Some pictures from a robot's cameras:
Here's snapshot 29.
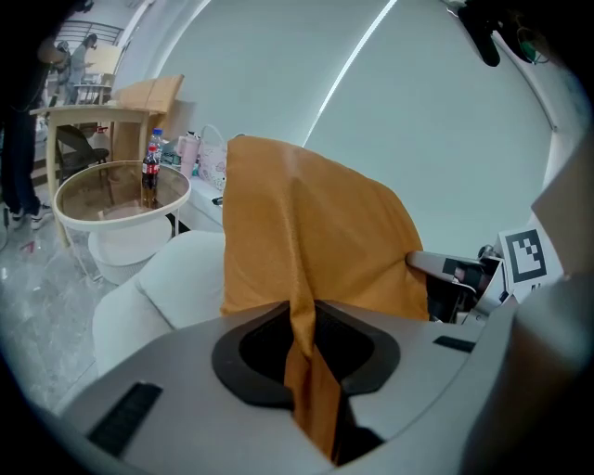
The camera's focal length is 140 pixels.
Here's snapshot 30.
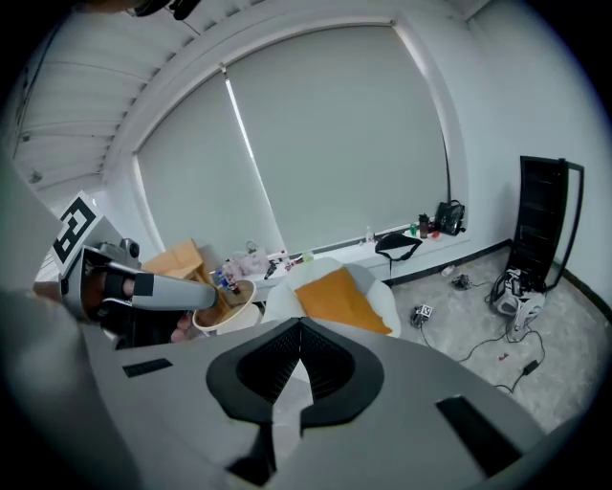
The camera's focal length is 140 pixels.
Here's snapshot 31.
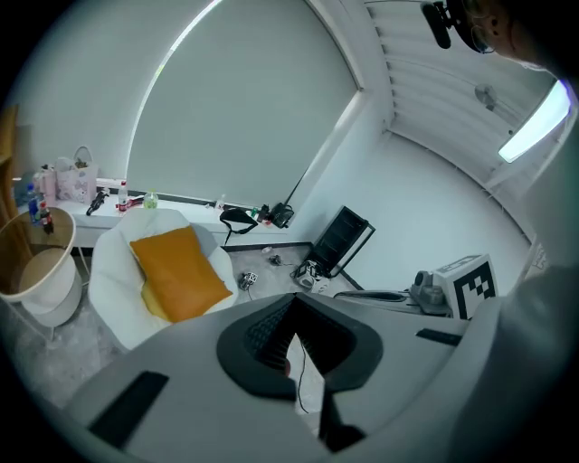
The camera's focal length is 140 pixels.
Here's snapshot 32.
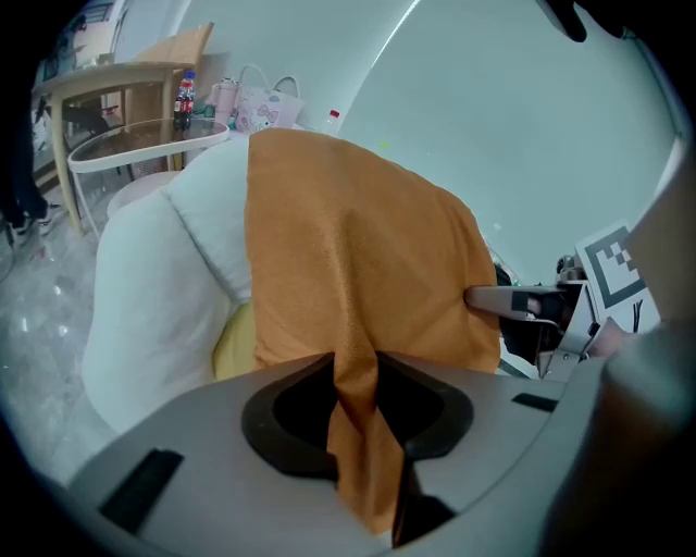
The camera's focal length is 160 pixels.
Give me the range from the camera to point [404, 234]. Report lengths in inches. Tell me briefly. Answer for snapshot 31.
Roughly 70.9 inches.
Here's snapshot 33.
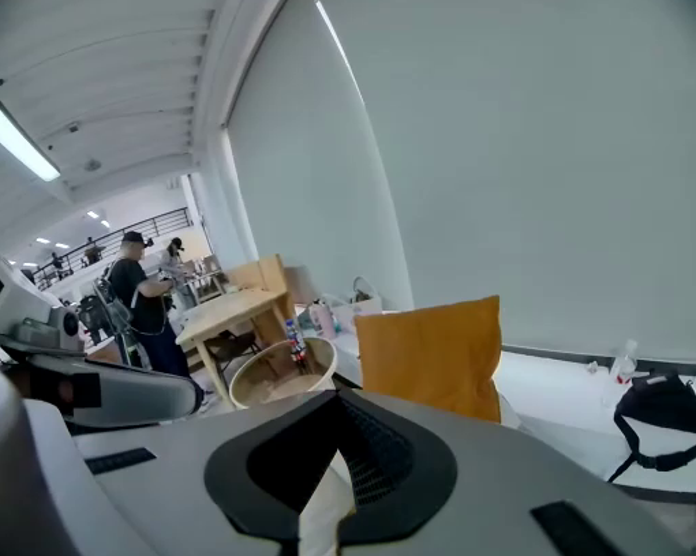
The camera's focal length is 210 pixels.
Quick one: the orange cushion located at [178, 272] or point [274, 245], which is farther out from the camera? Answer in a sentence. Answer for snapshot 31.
Point [274, 245] is deeper.
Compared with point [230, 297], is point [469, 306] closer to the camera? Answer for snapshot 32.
yep
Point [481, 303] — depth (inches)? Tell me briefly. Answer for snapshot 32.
5.5 inches.
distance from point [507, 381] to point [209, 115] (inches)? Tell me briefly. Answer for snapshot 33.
Around 118.8 inches, point to point.
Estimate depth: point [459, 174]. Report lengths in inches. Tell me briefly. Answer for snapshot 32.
Looks like 21.3 inches.
